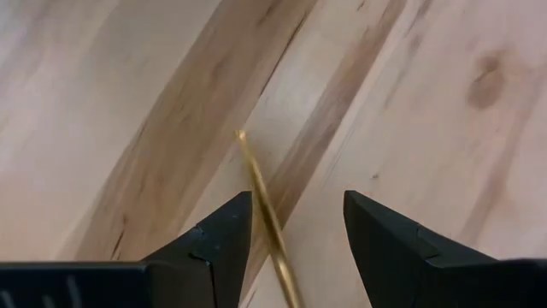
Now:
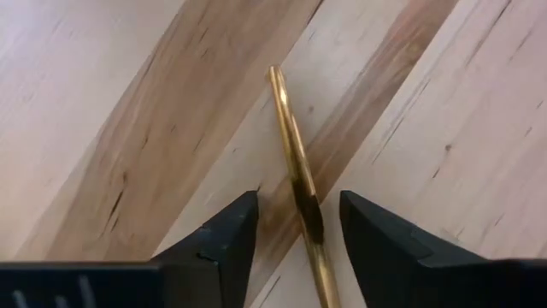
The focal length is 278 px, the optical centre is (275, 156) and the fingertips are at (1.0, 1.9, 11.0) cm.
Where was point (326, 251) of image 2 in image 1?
[291, 271]
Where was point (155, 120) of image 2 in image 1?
[148, 173]
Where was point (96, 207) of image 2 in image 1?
[102, 243]
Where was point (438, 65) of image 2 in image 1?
[360, 116]
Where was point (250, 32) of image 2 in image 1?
[219, 101]
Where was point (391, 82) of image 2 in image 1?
[328, 131]
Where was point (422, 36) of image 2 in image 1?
[346, 97]
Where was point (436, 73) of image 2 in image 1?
[359, 122]
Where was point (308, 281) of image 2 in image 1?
[278, 296]
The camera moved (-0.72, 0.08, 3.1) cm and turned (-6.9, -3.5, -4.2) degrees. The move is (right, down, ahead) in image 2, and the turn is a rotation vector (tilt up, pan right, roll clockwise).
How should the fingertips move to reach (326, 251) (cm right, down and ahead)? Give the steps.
In image 1: (291, 271)
Lens distortion: small
Without the rotation = (291, 271) rotated by (6.9, 3.5, 4.2) degrees = (300, 235)
Parallax in x = 300 − 326 = -26 px
Pixels from centre = 300 − 275 = 25 px
Depth = (focal length × move right − pixels from centre × move ahead) ÷ parallax = (278 × (-0.72) − 25 × 3.1) ÷ (-26) = (-200.16 − 77.5) ÷ (-26) = -277.66 ÷ (-26) = 10.7 cm
Right of the camera = (x − centre x) × depth ÷ focal length = (326 − 275) × 10.7 ÷ 278 = 2.0 cm
Down from the camera = (y − centre y) × depth ÷ focal length = (251 − 156) × 10.7 ÷ 278 = 3.7 cm
Offset = (right, down, depth) − fingertips = (2.0, 3.7, 10.7) − (1.0, 1.9, 11.0) = (1.0, 1.8, -0.3) cm
Would the fingertips close on that exact spot? maybe
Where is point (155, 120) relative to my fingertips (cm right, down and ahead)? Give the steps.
In image 1: (148, 173)
Lens distortion: small
Without the rotation = (148, 173) rotated by (6.9, 3.5, 4.2) degrees = (168, 131)
Parallax in x = 168 − 155 = 13 px
Pixels from centre = 168 − 275 = -107 px
Depth = (focal length × move right − pixels from centre × move ahead) ÷ parallax = (278 × (-0.72) − (-107) × 3.1) ÷ 13 = (-200.16 − (-331.7)) ÷ 13 = 131.54 ÷ 13 = 10.1 cm
Right of the camera = (x − centre x) × depth ÷ focal length = (155 − 275) × 10.1 ÷ 278 = -4.4 cm
Down from the camera = (y − centre y) × depth ÷ focal length = (120 − 156) × 10.1 ÷ 278 = -1.3 cm
Offset = (right, down, depth) − fingertips = (-4.4, -1.3, 10.1) − (1.0, 1.9, 11.0) = (-5.4, -3.2, -0.9) cm
Would the fingertips close on that exact spot? no
